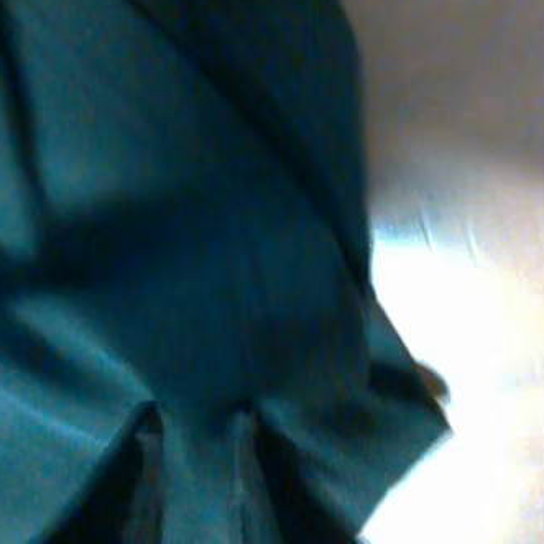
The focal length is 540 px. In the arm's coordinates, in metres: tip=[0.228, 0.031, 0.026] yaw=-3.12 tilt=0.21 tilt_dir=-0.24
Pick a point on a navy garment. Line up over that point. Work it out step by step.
Navy garment: at (38, 337)
Spot straight below the gripper: (222, 349)
Error right in the picture ≈ -0.045 m
Error up in the picture ≈ -0.003 m
Picture right, in the arm's axes = (cos(yaw), sin(yaw)) = (cos(-3.12), sin(-3.12)) = (-1.000, -0.022)
Picture up, in the arm's axes = (-sin(yaw), cos(yaw)) = (0.022, -1.000)
Move = error right * picture right + error up * picture up = -0.045 * (-1.000, -0.022) + (-0.003) * (0.022, -1.000) = (0.045, 0.004) m
New position = tip + move = (0.228, 0.031) + (0.045, 0.004) = (0.273, 0.035) m
Distance to move = sqrt(0.045^2 + 0.004^2) = 0.045 m
Lined up to begin with (within 0.02 m)? 0.045 >= 0.02, so no
